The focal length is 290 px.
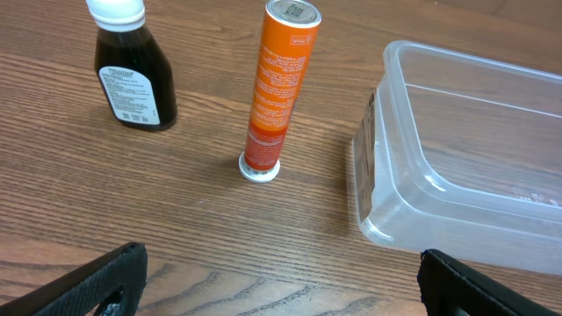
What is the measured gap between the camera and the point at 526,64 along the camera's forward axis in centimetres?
44.9

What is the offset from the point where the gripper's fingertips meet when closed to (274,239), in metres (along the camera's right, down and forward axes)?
(-0.005, 0.025, 0.115)

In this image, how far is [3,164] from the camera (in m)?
0.205

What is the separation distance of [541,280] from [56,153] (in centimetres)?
39.8

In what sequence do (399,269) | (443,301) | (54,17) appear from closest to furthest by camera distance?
(443,301), (399,269), (54,17)

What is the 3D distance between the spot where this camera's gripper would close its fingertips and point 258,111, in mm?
104

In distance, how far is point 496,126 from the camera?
0.298 m

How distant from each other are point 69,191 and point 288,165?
0.166 meters

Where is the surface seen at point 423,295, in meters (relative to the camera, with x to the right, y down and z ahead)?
(0.047, 0.045, 0.093)

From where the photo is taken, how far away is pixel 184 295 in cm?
17.9

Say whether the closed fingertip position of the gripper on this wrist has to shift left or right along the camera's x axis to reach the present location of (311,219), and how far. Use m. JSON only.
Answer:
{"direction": "right", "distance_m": 0.024}

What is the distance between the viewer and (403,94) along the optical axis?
17.6 cm

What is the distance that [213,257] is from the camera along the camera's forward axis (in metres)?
0.195

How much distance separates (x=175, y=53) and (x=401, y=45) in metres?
0.232

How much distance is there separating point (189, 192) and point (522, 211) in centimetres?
20.9

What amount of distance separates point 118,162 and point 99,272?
0.173 metres

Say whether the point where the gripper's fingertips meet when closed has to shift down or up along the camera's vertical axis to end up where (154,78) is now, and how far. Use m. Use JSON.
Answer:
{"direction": "up", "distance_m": 0.091}

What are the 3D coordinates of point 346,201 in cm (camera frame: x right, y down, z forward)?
(5.4, 3.6, 24.1)

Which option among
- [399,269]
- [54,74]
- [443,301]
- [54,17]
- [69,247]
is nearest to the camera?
[443,301]

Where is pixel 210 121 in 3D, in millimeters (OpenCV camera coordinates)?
(-66, -35, 263)

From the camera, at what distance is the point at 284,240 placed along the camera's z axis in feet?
0.693

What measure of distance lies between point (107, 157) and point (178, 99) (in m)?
0.083

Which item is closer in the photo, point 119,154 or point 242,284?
point 242,284

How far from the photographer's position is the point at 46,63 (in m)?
0.267

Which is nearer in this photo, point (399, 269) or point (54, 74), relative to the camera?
point (399, 269)

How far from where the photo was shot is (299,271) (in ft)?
0.657

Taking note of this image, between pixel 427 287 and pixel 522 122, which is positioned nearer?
pixel 427 287
